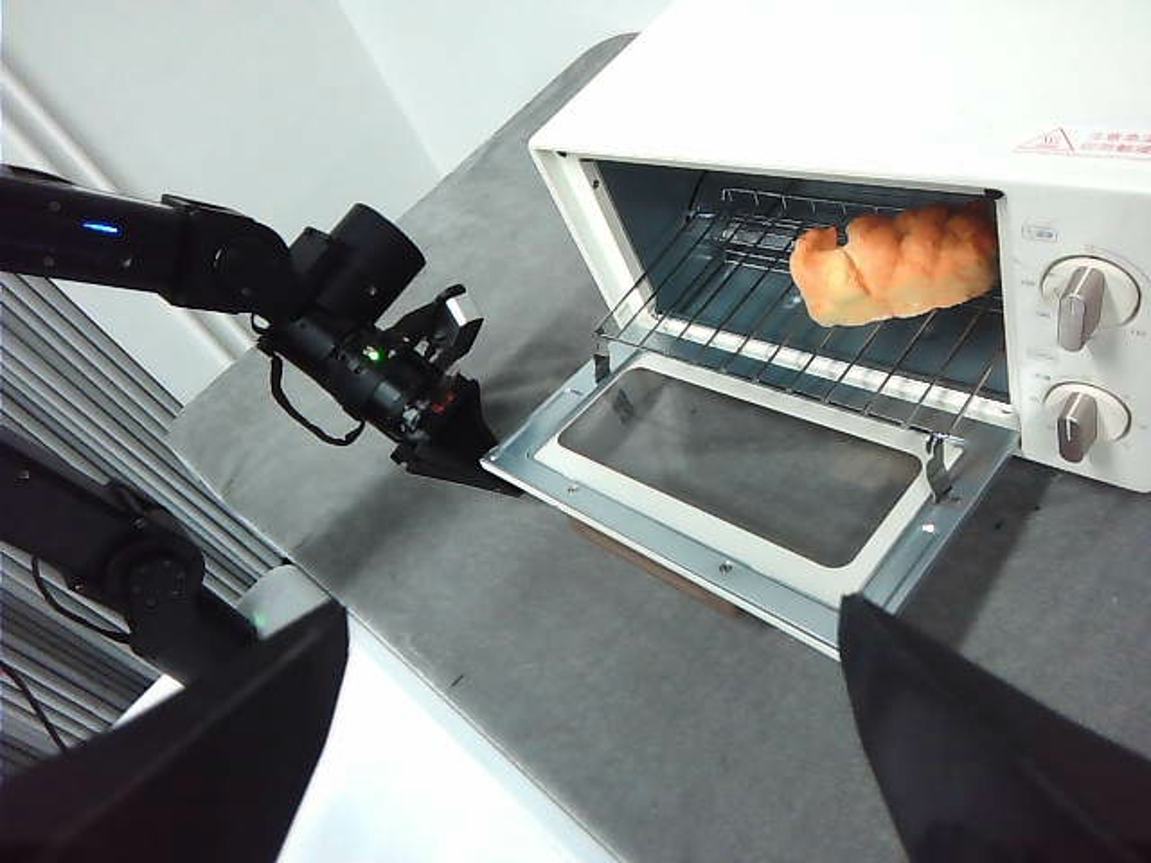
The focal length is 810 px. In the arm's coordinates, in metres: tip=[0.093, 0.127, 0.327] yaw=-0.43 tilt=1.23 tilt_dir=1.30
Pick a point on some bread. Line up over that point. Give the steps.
Bread: at (925, 259)
Where the gripper would land: below the picture
Error right in the picture: about 0.108 m
Error up in the picture: about 0.298 m
Picture right, in the arm's axes = (cos(yaw), sin(yaw)) = (cos(-0.43), sin(-0.43)) = (0.909, -0.417)
Picture up, in the arm's axes = (-sin(yaw), cos(yaw)) = (0.417, 0.909)
Move = error right * picture right + error up * picture up = 0.108 * (0.909, -0.417) + 0.298 * (0.417, 0.909) = (0.222, 0.226) m
Target = tip + move = (0.093, 0.127) + (0.222, 0.226) = (0.315, 0.353) m
Distance to move = sqrt(0.222^2 + 0.226^2) = 0.317 m
Already lined up (within 0.02 m)? 0.317 >= 0.02, so no
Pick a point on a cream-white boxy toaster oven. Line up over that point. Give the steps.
Cream-white boxy toaster oven: at (785, 459)
Where the gripper would land: below the picture
Error right in the picture: about 0.004 m
Error up in the picture: about 0.305 m
Picture right, in the arm's axes = (cos(yaw), sin(yaw)) = (cos(-0.43), sin(-0.43)) = (0.909, -0.417)
Picture up, in the arm's axes = (-sin(yaw), cos(yaw)) = (0.417, 0.909)
Move = error right * picture right + error up * picture up = 0.004 * (0.909, -0.417) + 0.305 * (0.417, 0.909) = (0.131, 0.276) m
Target = tip + move = (0.093, 0.127) + (0.131, 0.276) = (0.224, 0.403) m
Distance to move = sqrt(0.131^2 + 0.276^2) = 0.306 m
Already lined up (within 0.02 m)? 0.306 >= 0.02, so no
